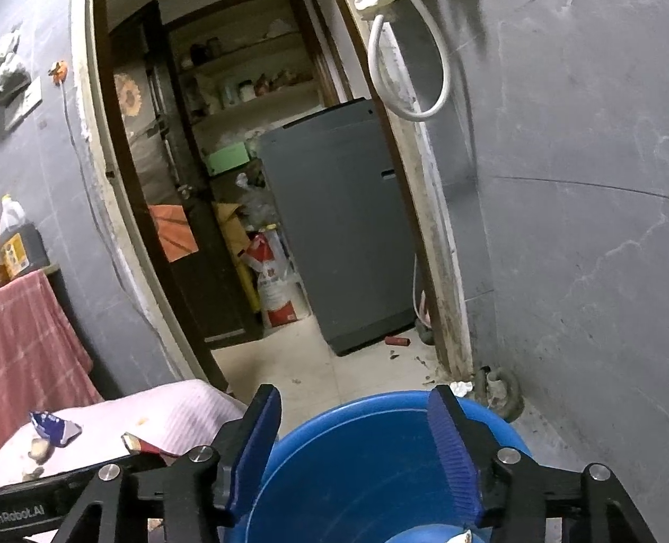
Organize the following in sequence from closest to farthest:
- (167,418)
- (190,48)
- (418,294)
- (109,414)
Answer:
(167,418) → (109,414) → (418,294) → (190,48)

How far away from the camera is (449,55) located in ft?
1.729

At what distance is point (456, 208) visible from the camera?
0.721 m

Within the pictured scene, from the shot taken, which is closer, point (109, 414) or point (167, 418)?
point (167, 418)

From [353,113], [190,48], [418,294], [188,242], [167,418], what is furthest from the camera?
[190,48]

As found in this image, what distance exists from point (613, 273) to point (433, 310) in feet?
1.869

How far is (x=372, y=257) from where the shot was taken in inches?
44.48

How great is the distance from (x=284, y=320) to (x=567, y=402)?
1.376 meters

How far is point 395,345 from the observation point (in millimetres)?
1183

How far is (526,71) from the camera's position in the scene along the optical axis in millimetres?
387

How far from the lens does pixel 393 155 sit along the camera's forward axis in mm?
803

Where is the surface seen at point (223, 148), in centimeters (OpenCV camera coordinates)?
(-66.2, -75.2, 178.6)

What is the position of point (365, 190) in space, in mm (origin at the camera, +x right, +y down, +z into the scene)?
(102, -274, 1074)

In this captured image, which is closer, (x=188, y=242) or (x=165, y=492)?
(x=165, y=492)

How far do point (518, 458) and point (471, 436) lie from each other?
1.7 cm

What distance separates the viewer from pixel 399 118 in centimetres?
67.8

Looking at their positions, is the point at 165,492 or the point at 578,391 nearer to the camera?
the point at 165,492

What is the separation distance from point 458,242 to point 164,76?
1.575 metres

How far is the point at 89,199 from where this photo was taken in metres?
0.623

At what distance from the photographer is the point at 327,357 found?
1.258m

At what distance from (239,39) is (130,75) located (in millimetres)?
750

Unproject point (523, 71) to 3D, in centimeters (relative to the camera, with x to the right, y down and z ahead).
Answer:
(29.8, -33.9, 39.3)

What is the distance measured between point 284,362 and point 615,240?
125.2 cm
